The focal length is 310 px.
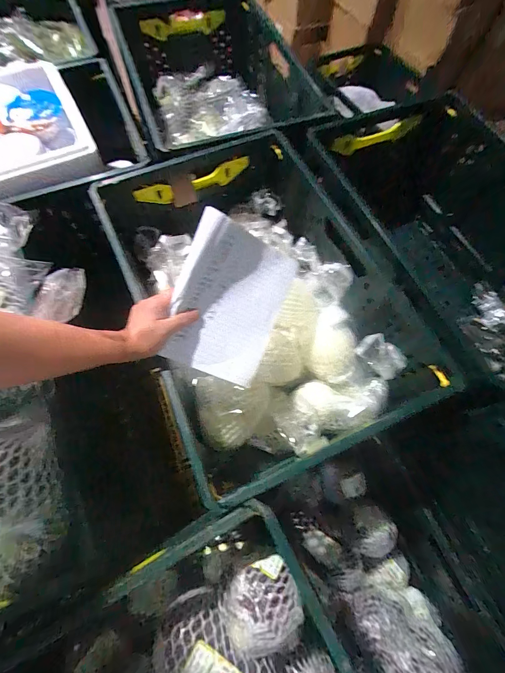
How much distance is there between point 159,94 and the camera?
3.118 feet

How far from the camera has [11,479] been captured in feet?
1.116

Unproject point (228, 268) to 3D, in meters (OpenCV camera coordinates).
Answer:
(-0.035, -0.097, 0.436)

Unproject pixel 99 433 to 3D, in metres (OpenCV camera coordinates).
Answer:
(-0.262, 0.166, 0.522)

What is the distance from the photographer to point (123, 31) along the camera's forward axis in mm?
899

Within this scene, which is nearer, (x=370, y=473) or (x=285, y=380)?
(x=285, y=380)

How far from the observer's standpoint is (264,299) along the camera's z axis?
0.472 m

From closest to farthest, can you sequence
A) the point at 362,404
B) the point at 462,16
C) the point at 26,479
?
the point at 26,479, the point at 362,404, the point at 462,16

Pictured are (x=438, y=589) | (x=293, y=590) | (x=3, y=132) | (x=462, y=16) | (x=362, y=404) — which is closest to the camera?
(x=293, y=590)

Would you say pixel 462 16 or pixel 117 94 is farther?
pixel 462 16

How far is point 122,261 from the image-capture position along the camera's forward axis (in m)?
0.542

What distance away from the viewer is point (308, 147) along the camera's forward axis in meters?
0.673

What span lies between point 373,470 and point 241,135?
0.850 metres

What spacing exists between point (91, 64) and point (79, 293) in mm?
699

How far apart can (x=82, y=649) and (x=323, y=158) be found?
1000mm

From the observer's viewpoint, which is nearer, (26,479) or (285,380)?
(26,479)

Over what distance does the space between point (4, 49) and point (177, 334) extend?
1.160 metres

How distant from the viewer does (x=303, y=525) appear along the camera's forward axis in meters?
0.719

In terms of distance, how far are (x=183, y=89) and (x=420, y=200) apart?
81.7 cm

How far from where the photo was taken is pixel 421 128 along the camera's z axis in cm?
76.6

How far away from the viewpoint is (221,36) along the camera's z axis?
3.233ft

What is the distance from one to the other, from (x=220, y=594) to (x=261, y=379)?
0.315 meters

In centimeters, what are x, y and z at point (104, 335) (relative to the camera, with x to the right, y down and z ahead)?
(-18.8, -0.2, 38.9)
